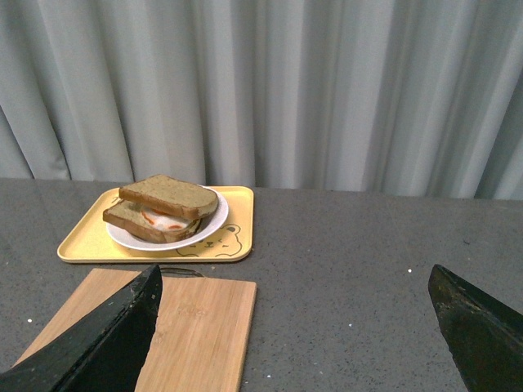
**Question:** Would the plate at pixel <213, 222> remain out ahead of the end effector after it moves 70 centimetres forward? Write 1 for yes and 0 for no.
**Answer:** 0

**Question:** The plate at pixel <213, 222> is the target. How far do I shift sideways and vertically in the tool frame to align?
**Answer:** 3.5 inches to the left, then 9.1 inches down

